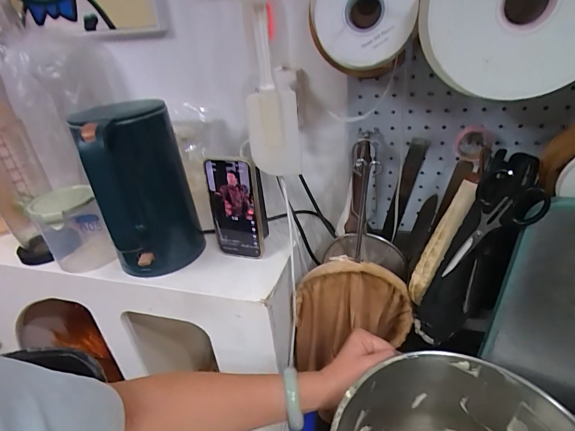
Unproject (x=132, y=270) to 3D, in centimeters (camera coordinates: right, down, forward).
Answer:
(-24.8, 8.7, 56.6)

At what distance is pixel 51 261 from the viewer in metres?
0.603

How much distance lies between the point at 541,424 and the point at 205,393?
33.8 cm

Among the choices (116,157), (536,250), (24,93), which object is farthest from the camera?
(24,93)

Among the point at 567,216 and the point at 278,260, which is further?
the point at 278,260

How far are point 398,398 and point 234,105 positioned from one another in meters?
0.499

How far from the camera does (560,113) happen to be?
1.581ft

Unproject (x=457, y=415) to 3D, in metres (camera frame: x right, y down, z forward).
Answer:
(0.204, 0.240, 0.426)

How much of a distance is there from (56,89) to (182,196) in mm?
294

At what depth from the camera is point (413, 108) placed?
52.9 centimetres

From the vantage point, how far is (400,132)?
1.803ft

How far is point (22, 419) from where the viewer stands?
0.743ft

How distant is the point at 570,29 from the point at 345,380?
386mm

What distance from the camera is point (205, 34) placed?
0.544 metres

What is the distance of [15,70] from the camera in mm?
600

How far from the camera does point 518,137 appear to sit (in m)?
0.513

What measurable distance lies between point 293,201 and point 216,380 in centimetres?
37.1

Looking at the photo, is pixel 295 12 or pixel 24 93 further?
pixel 24 93

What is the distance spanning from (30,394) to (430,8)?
16.84 inches

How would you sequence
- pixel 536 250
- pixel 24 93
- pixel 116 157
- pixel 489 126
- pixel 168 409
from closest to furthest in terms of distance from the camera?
1. pixel 168 409
2. pixel 536 250
3. pixel 116 157
4. pixel 489 126
5. pixel 24 93

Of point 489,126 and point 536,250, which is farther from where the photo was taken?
point 489,126

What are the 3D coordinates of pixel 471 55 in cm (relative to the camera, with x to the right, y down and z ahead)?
(17.4, -15.1, 33.4)

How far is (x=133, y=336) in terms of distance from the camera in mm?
634
